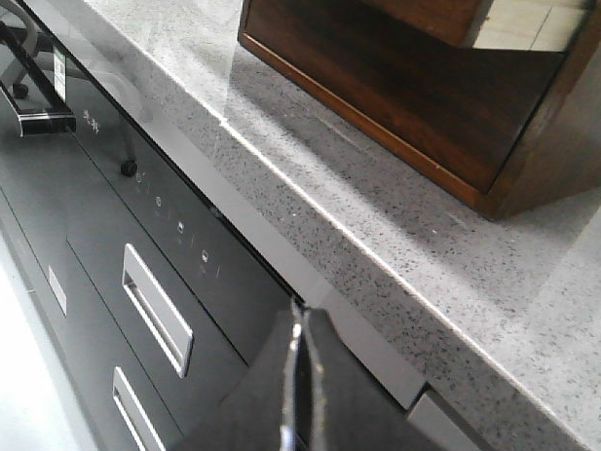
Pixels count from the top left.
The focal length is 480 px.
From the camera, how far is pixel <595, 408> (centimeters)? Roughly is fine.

21

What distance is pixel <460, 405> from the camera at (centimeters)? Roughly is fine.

24

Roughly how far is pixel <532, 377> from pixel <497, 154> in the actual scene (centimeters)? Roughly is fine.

15

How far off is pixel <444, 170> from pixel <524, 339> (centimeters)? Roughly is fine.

15

